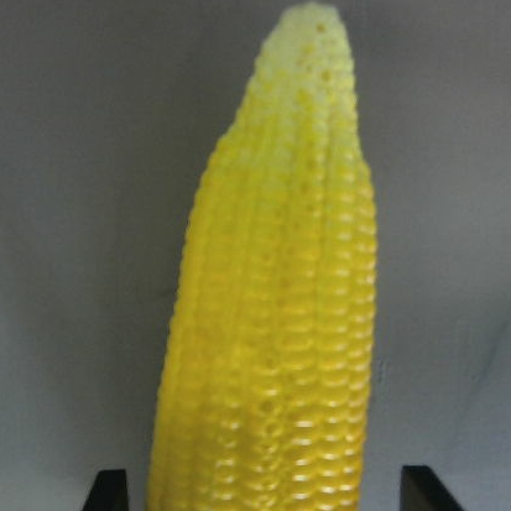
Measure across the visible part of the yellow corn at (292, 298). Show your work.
Physical span ≈ 4.2 cm
Opposite edges: (179, 287), (373, 306)
Span in the image = sqrt((373 - 179)^2 + (306 - 287)^2) = 195 px
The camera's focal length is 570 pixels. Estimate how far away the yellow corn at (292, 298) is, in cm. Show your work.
Distance = focal length * physical span / span in the image = 570 * 4.2 / 195 = 12.3 cm
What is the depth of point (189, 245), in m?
0.125
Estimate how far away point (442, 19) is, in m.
0.143
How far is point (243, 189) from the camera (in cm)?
11.6
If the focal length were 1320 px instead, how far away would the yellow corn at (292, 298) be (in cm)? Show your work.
Distance = focal length * physical span / span in the image = 1320 * 4.2 / 195 = 28.4 cm
